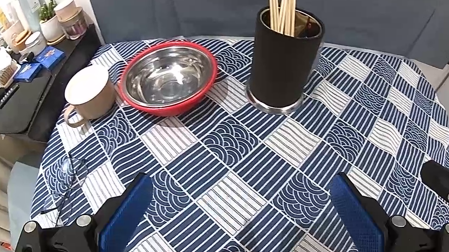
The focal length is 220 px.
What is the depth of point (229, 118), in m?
0.383
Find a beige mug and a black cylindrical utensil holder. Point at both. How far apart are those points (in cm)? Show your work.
Beige mug: at (89, 91), depth ≈ 32.7 cm
Black cylindrical utensil holder: at (284, 66), depth ≈ 32.2 cm
Offset in the image plane ≈ 33.9 cm
Depth offset = 32.7 - 32.2 = 0.5 cm
Total distance = sqrt(offset in the image plane^2 + depth offset^2) = sqrt(33.9^2 + 0.5^2) = 33.9 cm
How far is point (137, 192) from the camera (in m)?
0.090
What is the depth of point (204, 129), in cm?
37.3
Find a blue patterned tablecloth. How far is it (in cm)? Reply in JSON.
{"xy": [241, 148], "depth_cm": 35.3}
